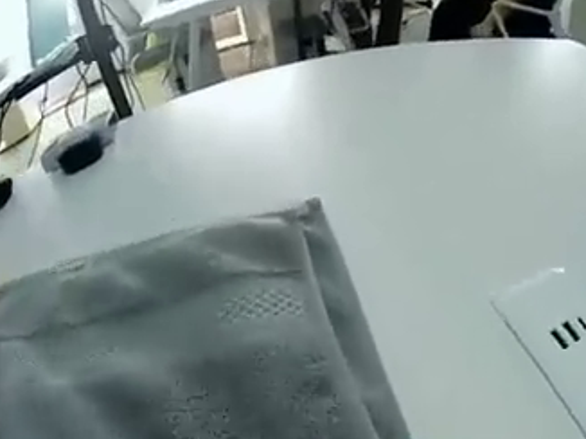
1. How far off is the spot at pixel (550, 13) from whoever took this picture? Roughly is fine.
~4 ft.
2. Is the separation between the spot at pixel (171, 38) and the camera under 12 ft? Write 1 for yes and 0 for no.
1
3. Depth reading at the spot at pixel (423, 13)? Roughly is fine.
~11 ft.
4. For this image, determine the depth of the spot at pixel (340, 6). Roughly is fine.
~6 ft.
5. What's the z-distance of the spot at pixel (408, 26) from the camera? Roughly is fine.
~11 ft.
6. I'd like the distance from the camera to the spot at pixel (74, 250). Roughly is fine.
~1 ft.
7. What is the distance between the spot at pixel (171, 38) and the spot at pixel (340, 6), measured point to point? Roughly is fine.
~3 ft.
